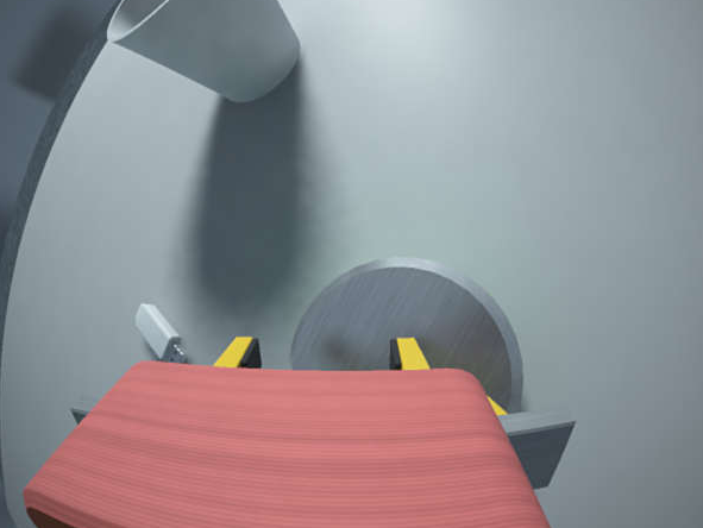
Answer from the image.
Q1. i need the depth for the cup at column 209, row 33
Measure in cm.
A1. 14.2 centimeters

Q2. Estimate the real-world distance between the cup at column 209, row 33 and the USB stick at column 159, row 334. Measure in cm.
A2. 16.9 centimeters

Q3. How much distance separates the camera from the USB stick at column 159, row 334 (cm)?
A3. 19.3 centimeters

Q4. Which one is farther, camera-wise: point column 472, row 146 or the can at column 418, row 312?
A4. point column 472, row 146

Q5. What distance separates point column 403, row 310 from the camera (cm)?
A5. 11.6 centimeters

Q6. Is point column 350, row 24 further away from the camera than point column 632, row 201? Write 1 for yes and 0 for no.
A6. 1

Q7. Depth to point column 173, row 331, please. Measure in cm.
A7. 19.7 centimeters

